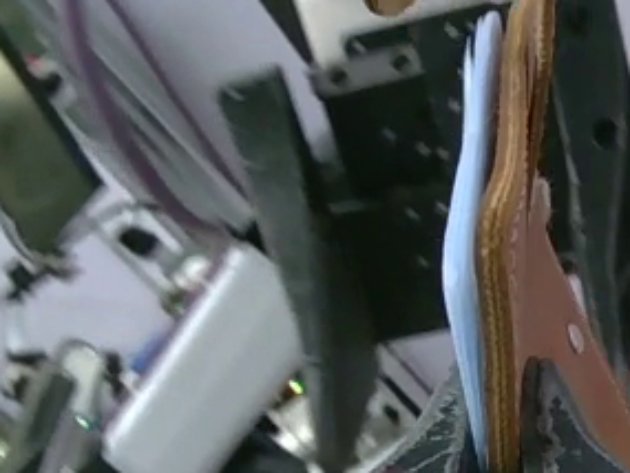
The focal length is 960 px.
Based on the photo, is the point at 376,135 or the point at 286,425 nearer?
the point at 376,135

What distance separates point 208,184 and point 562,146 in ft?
1.964

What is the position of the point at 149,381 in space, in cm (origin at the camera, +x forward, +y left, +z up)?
(52.0, 8.1, -7.4)

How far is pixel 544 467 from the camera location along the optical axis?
0.312 feet

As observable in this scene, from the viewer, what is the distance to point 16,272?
12.975 feet

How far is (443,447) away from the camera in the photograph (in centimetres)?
10.3

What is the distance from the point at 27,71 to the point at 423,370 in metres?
0.402

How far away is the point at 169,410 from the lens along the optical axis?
515mm

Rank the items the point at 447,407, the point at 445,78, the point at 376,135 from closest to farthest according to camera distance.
the point at 447,407
the point at 445,78
the point at 376,135

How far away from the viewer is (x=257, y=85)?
29.7cm

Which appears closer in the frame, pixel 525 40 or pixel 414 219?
pixel 525 40

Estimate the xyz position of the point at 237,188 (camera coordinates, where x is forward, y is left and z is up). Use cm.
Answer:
(83.3, 6.0, 4.0)

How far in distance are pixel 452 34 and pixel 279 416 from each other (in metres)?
0.315

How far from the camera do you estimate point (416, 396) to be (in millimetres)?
866

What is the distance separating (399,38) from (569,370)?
0.179m

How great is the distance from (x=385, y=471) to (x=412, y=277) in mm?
220

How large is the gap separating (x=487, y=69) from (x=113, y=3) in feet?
2.397

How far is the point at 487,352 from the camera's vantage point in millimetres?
111

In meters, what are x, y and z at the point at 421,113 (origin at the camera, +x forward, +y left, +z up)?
(0.302, -0.034, 0.039)

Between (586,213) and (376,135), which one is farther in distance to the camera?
(376,135)

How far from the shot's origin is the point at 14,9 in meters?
0.823

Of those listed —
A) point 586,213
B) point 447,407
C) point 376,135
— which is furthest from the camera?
point 376,135

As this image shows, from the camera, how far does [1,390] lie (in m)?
3.886
